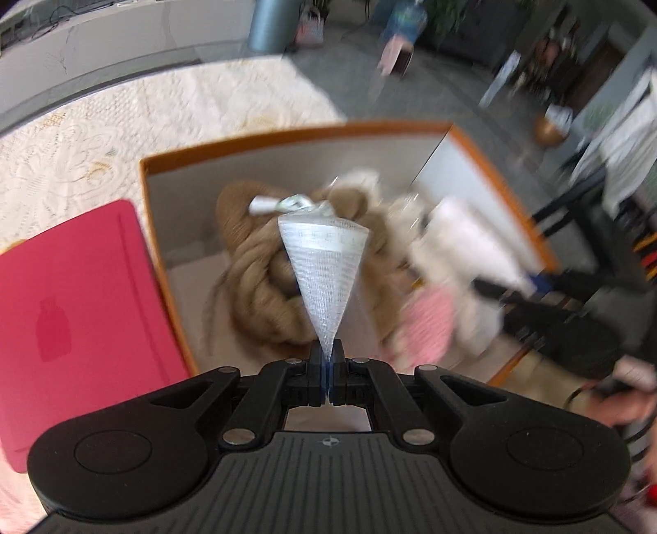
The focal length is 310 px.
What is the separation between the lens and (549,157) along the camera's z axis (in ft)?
5.961

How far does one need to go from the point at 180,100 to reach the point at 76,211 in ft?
0.696

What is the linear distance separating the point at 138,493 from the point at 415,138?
316 mm

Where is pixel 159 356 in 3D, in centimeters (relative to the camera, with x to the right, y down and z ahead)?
(-6.6, 3.1, 10.3)

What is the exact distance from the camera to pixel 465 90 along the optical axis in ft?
5.870

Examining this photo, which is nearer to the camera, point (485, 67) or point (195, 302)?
point (195, 302)

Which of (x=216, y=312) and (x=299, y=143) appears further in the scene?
(x=216, y=312)

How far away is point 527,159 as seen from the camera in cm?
158.8

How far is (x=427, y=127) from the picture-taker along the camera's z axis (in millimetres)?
263

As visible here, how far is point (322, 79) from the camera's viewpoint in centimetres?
124.1

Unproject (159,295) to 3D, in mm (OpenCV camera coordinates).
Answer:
(-72, 8, 117)

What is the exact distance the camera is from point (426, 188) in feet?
1.133

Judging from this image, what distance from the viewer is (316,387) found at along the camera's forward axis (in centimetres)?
9.5

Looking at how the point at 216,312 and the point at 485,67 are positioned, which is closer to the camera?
the point at 216,312

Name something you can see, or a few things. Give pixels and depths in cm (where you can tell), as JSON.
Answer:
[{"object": "red flat case", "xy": [70, 312], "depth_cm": 9.6}, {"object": "lace tablecloth", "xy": [102, 123]}, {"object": "white mesh bag", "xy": [322, 263]}, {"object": "orange-rimmed box", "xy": [287, 138], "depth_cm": 19.6}]

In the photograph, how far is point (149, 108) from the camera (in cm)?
31.6

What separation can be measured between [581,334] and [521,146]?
2125 millimetres

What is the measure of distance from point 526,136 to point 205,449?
8.402 feet
